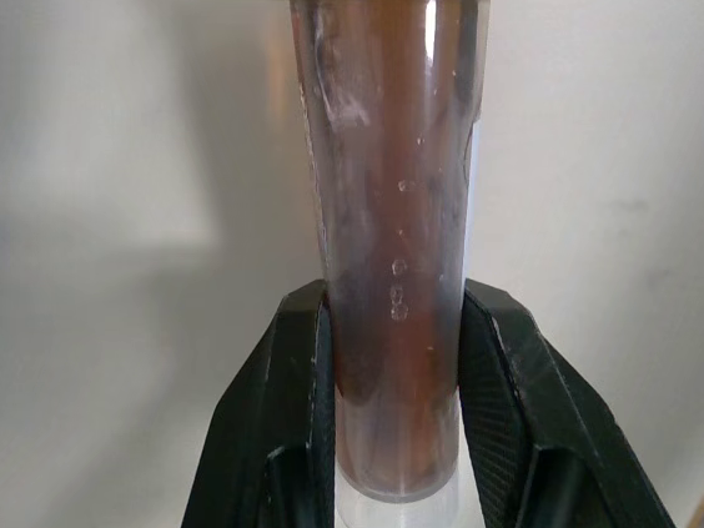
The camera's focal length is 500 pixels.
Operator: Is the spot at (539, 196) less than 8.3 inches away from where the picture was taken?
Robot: yes
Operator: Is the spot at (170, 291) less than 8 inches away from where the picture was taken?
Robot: yes
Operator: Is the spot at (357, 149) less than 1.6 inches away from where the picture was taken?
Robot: no
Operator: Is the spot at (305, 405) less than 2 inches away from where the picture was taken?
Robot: no
